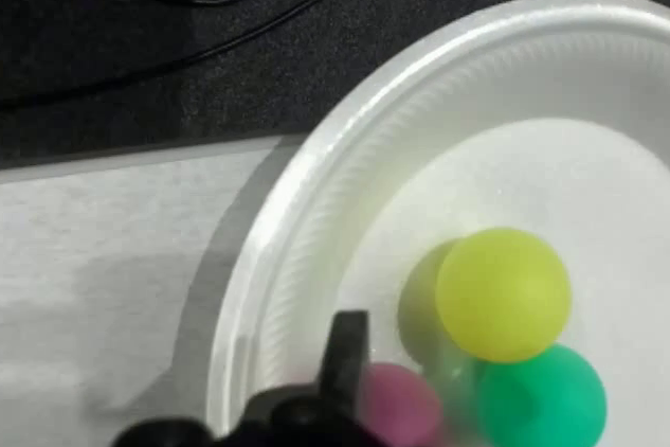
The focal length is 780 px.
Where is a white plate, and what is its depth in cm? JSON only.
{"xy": [572, 120], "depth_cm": 24.7}
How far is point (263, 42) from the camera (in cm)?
98.9
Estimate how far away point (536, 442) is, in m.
0.228
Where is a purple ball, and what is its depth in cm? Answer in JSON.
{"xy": [397, 398], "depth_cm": 21.7}
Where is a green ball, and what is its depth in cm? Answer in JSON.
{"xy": [539, 395], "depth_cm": 23.0}
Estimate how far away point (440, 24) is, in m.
1.082
